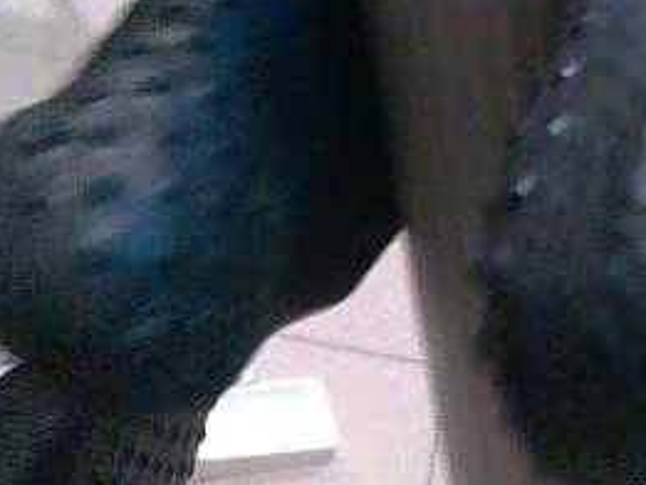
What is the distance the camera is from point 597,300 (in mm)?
52

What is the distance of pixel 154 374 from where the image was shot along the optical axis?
0.05 metres

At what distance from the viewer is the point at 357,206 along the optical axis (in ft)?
0.23

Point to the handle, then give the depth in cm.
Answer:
(456,157), 7.0 cm

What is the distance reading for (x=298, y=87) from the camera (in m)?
0.06

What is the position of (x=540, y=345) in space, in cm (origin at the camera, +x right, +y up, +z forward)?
(1.2, -0.6, 5.3)

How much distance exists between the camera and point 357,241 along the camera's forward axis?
0.233 feet

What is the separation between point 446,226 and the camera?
0.07 meters

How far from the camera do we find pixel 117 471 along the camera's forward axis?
74 millimetres

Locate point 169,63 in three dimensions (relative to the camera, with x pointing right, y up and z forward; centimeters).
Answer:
(-0.9, 1.1, 6.3)

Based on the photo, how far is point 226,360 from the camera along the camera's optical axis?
6.1 cm
